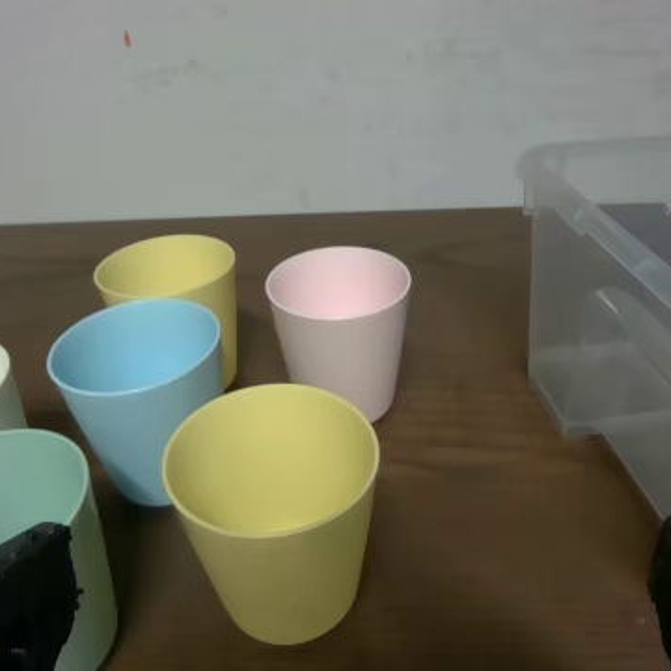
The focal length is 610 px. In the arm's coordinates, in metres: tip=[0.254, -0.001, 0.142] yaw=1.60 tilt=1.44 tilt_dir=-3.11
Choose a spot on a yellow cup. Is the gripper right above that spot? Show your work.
Yellow cup: pixel (274, 450)
Where the gripper would land: below the image
Offset right in the image ≈ -0.032 m
Offset up in the image ≈ 0.124 m
Image right, in the arm's axes = (cos(yaw), sin(yaw)) = (cos(1.60), sin(1.60)) = (-0.029, 1.000)
Image up, in the arm's axes = (-sin(yaw), cos(yaw)) = (-1.000, -0.029)
Move = offset right × image right + offset up × image up = -0.032 × (-0.029, 1.000) + 0.124 × (-1.000, -0.029) = (-0.123, -0.036) m
New position = tip + move = (0.254, -0.001) + (-0.123, -0.036) = (0.131, -0.037) m
Distance to move = √((-0.123)² + (-0.036)²) = 0.128 m
Lined up (within 0.02 m)? 0.128 ≥ 0.02, so no
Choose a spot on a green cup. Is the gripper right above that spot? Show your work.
Green cup: pixel (4, 483)
Where the gripper would land: below the image
Offset right in the image ≈ -0.135 m
Offset up in the image ≈ 0.101 m
Image right, in the arm's axes = (cos(yaw), sin(yaw)) = (cos(1.60), sin(1.60)) = (-0.029, 1.000)
Image up, in the arm's axes = (-sin(yaw), cos(yaw)) = (-1.000, -0.029)
Move = offset right × image right + offset up × image up = -0.135 × (-0.029, 1.000) + 0.101 × (-1.000, -0.029) = (-0.097, -0.138) m
New position = tip + move = (0.254, -0.001) + (-0.097, -0.138) = (0.157, -0.139) m
Distance to move = √((-0.097)² + (-0.138)²) = 0.169 m
Lined up (within 0.02 m)? 0.169 ≥ 0.02, so no
